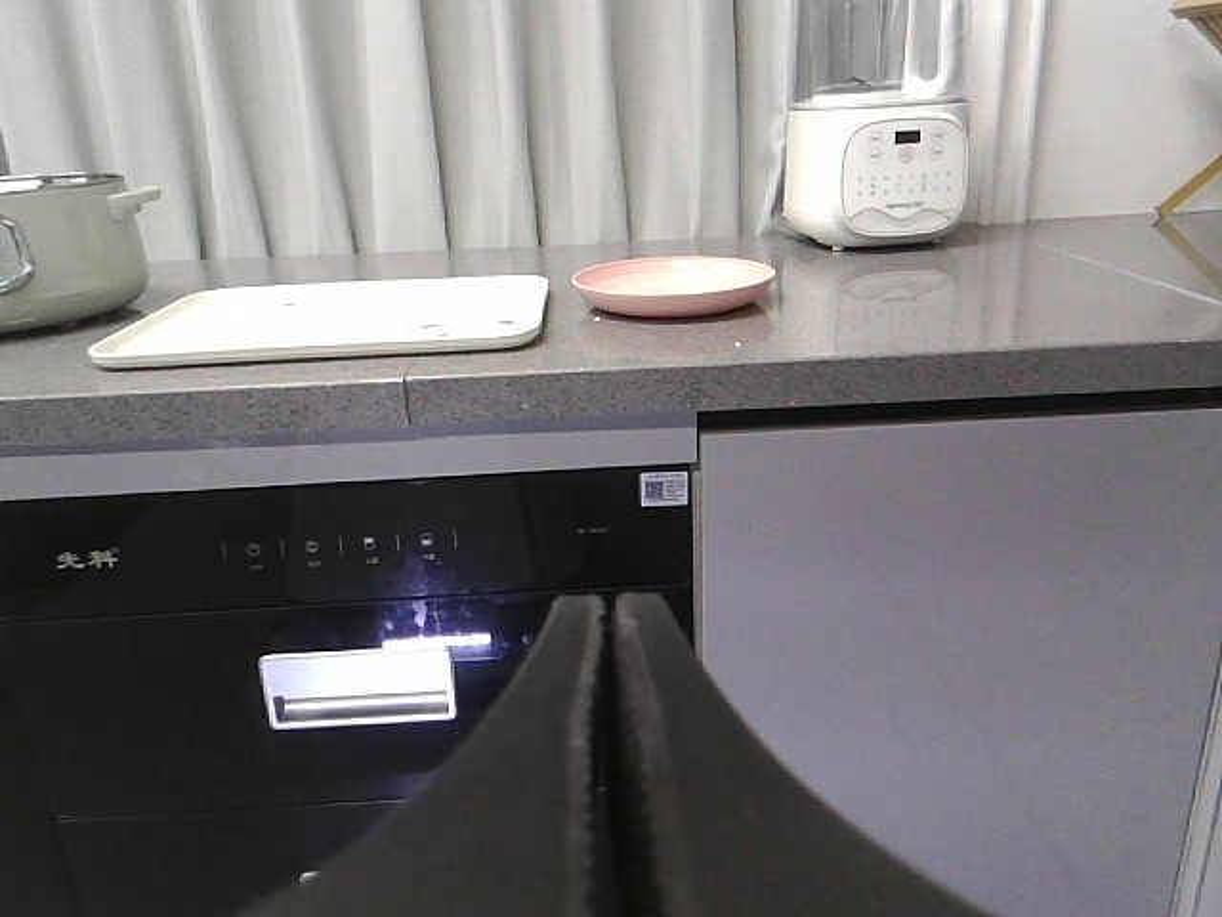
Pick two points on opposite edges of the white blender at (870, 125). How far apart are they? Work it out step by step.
Real size ≈ 21.2 cm
Edges: (787, 125), (967, 125)
Size in pixels = 967 - 787 = 180 px
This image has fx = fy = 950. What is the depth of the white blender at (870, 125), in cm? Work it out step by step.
Distance = focal length * real size / size in pixels = 950 * 21.2 / 180 = 111.9 cm
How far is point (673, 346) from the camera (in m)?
0.79
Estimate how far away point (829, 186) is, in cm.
113.1
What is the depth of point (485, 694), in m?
0.85
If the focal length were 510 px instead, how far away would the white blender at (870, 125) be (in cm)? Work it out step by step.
Distance = focal length * real size / size in pixels = 510 * 21.2 / 180 = 60.1 cm
